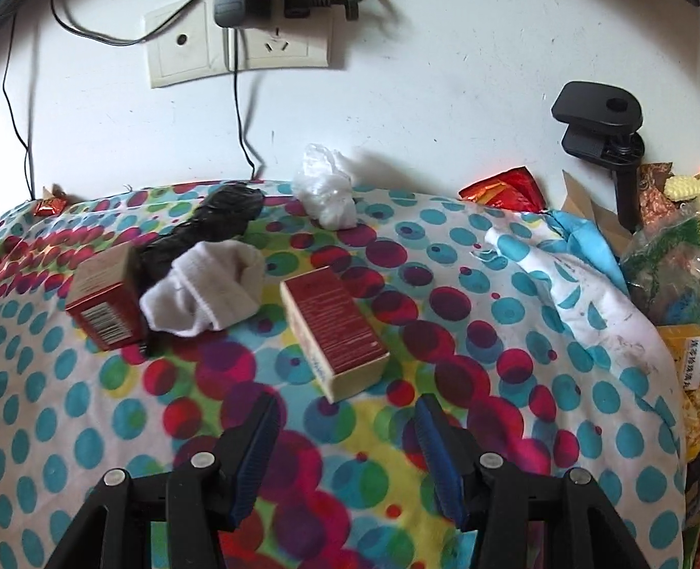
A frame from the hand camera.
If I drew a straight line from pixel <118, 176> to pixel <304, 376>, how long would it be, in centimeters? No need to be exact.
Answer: I get 33 cm.
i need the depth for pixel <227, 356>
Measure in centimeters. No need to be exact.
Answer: 16 cm, roughly.
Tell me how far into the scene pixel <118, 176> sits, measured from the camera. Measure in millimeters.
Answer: Close to 283 mm.
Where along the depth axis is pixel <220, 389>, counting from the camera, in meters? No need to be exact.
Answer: It's 0.15 m away.
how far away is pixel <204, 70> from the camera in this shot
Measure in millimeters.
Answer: Maybe 208 mm.
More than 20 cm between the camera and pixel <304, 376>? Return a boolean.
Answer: False
